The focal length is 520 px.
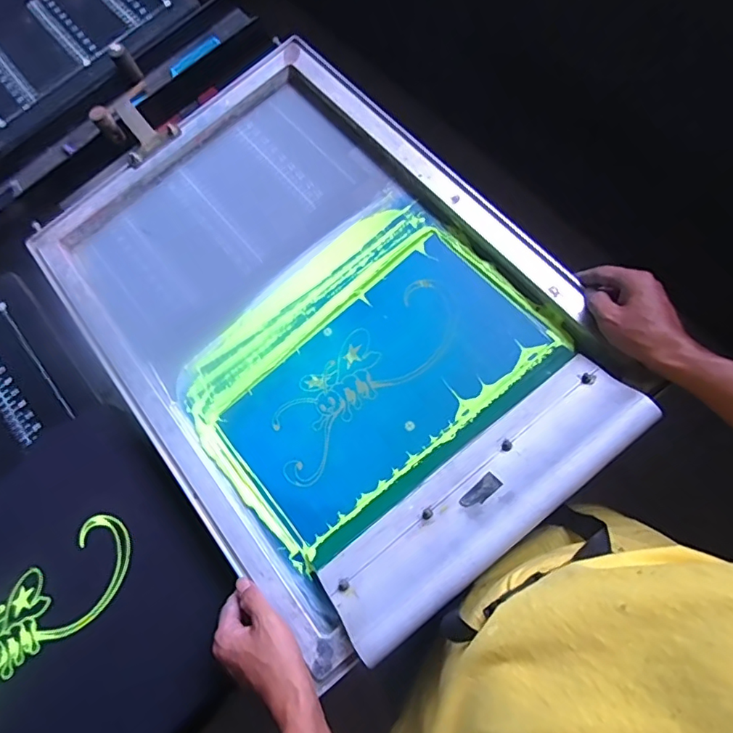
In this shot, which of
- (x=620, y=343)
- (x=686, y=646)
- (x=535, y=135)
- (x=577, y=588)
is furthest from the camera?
(x=535, y=135)

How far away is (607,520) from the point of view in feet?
1.756

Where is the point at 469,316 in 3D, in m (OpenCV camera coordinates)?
(0.117, -0.058, 0.588)

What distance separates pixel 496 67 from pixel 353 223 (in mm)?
948

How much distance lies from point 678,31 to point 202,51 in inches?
29.30

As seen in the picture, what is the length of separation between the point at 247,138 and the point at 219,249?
168 millimetres

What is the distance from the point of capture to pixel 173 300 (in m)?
0.653

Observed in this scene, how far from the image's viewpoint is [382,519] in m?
0.512

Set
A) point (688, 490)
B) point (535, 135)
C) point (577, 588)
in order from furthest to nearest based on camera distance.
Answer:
point (535, 135)
point (688, 490)
point (577, 588)

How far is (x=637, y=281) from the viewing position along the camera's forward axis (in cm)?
48.3

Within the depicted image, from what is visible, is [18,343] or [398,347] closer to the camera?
[398,347]

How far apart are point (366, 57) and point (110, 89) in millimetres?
1065

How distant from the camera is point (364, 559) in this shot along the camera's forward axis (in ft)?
1.633

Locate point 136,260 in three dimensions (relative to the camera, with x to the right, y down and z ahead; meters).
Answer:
(-0.303, -0.139, 0.680)

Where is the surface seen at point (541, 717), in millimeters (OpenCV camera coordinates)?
(99, 198, 291)

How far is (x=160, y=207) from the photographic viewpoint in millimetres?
695

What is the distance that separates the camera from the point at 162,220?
0.691 m

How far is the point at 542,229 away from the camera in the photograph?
158.1 cm

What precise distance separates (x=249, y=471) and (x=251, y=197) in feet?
1.184

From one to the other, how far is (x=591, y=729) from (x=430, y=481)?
26.9 centimetres

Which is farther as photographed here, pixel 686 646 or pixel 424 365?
pixel 424 365

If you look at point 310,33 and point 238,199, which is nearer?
point 238,199

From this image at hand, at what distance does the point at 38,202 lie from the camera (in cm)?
72.5
